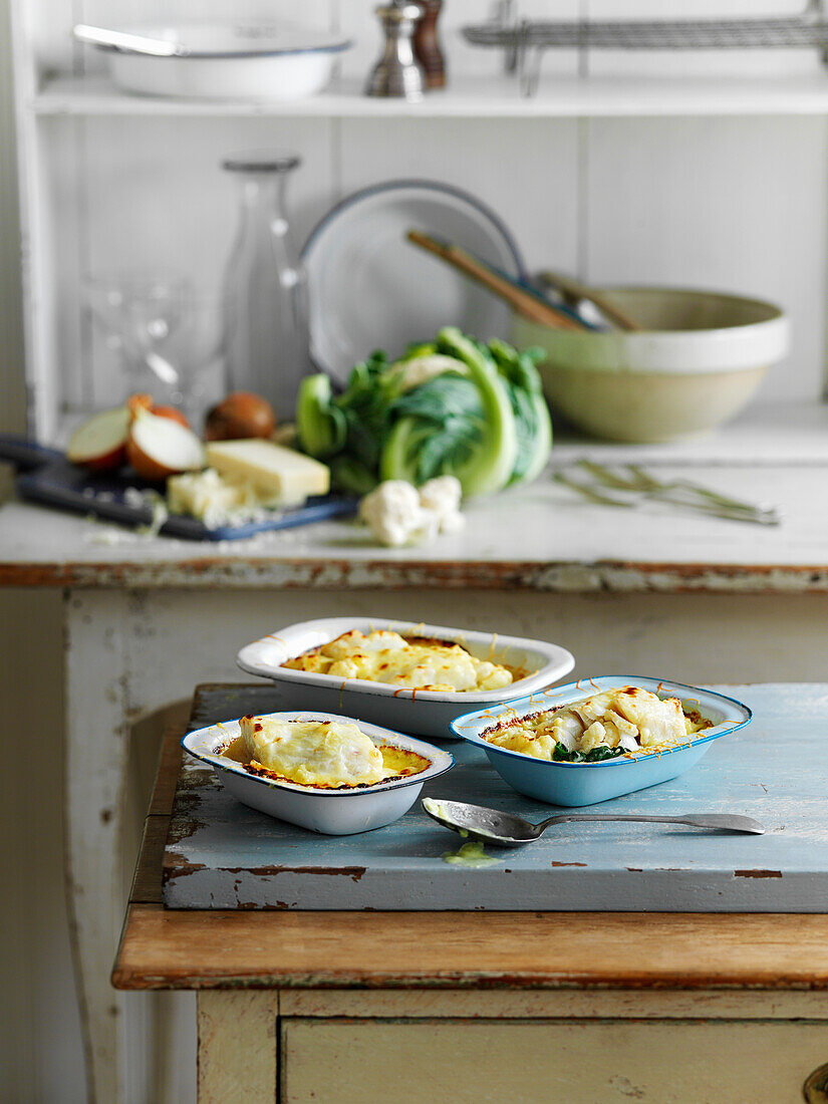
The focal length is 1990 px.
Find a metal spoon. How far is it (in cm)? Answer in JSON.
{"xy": [527, 830], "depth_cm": 116.3}
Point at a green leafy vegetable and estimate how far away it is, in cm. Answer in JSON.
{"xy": [432, 418], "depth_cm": 178.6}
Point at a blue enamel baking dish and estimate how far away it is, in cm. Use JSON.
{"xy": [608, 770], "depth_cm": 118.2}
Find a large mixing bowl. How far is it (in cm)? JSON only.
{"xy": [660, 362], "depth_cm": 192.3}
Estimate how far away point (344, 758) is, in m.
1.164
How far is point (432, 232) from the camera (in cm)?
212.8
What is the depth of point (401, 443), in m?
1.783
